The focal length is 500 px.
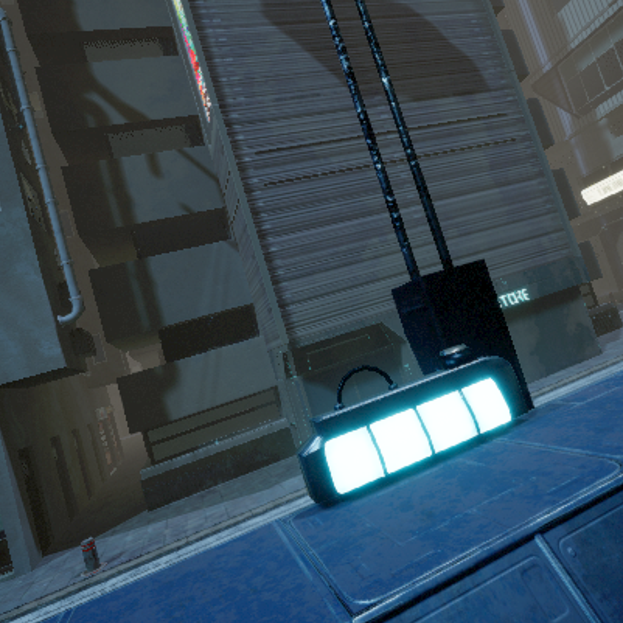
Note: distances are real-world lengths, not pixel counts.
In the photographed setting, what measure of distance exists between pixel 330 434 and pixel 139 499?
14.8m

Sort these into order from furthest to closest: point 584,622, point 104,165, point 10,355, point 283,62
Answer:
point 104,165
point 283,62
point 10,355
point 584,622

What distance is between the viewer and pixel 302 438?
43.3 ft

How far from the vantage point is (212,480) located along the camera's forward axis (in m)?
13.8

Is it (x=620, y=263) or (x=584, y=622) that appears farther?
(x=620, y=263)

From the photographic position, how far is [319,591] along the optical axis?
67.2 inches

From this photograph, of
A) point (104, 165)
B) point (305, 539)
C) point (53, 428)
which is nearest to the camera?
point (305, 539)

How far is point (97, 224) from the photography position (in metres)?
14.1

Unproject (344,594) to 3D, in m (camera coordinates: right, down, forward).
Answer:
(0.11, 0.89, 1.63)

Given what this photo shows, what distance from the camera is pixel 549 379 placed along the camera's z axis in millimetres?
13092

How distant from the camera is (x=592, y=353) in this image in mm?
14107

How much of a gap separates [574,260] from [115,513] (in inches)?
589

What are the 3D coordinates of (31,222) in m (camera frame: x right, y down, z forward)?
(-6.75, -2.21, 12.65)

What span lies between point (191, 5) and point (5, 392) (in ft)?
34.4

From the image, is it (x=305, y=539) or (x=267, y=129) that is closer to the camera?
(x=305, y=539)

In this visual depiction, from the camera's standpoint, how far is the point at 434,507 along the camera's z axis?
2.06m

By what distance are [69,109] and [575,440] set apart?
51.8ft

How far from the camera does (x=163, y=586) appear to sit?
2236mm

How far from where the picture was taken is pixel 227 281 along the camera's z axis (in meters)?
14.7

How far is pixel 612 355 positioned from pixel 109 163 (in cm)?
1527

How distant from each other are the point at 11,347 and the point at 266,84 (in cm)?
865

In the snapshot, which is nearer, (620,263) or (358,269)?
(358,269)

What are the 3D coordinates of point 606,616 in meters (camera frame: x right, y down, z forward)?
(0.88, 0.90, 1.46)
